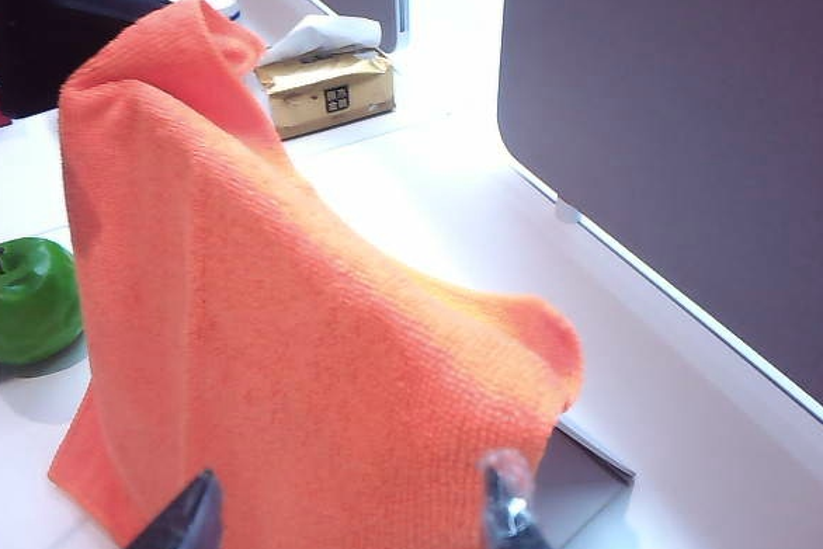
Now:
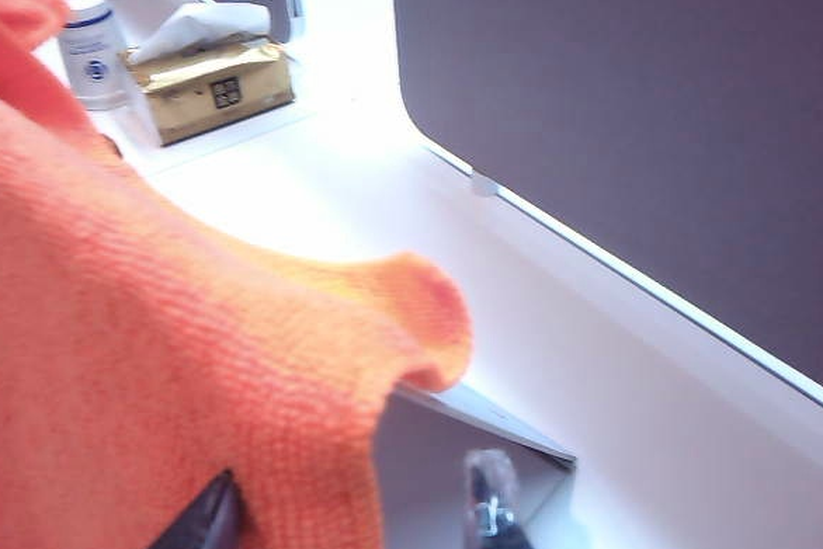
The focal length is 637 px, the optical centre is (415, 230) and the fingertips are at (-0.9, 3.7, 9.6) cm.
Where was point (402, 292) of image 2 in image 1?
[527, 327]
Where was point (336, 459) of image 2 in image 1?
[521, 448]
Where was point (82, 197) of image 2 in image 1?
[335, 242]
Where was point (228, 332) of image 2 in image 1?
[452, 354]
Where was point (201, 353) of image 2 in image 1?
[432, 365]
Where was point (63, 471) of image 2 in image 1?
[277, 424]
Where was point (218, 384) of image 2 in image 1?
[443, 386]
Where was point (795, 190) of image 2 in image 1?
out of view
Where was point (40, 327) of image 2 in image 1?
[280, 322]
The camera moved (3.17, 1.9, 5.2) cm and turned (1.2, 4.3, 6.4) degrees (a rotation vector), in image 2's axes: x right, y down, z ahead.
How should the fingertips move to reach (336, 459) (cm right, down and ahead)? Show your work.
In image 1: (521, 448)
Lens distortion: small
With the camera's turn undone = (521, 448) rotated by (-1.2, -4.3, -6.4) degrees = (497, 450)
Parallax in x = 497 - 336 = 161 px
Pixels from centre = 497 - 415 = 82 px
Depth = (focal length * move right - pixels from centre * move ahead) / parallax = (637 * 3.17 - 82 * 5.2) / 161 = (2019.29 - 426.4) / 161 = 1592.89 / 161 = 9.9 cm
Right of the camera = (x - centre x) * depth / focal length = (336 - 415) * 9.9 / 637 = -1.2 cm
Down from the camera = (y - centre y) * depth / focal length = (459 - 230) * 9.9 / 637 = 3.6 cm
From the fingertips = (right, down, depth) - fingertips = (-1.2, 3.6, 9.9) - (-0.9, 3.7, 9.6) = (-0.3, -0.1, 0.3) cm
Would closing now pinch that exact spot? yes
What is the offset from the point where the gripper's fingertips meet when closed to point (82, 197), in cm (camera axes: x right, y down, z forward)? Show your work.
In image 1: (335, 242)
Lens distortion: small
With the camera's turn undone = (335, 242) rotated by (-1.2, -4.3, -6.4) degrees = (289, 267)
Parallax in x = 289 - 82 = 207 px
Pixels from centre = 289 - 415 = -126 px
Depth = (focal length * move right - pixels from centre * move ahead) / parallax = (637 * 3.17 - (-126) * 5.2) / 207 = (2019.29 - (-655.2)) / 207 = 2674.49 / 207 = 12.9 cm
Right of the camera = (x - centre x) * depth / focal length = (82 - 415) * 12.9 / 637 = -6.7 cm
Down from the camera = (y - centre y) * depth / focal length = (197 - 230) * 12.9 / 637 = -0.7 cm
From the fingertips = (right, down, depth) - fingertips = (-6.7, -0.7, 12.9) - (-0.9, 3.7, 9.6) = (-5.8, -4.4, 3.3) cm
Would closing now pinch that exact spot? no
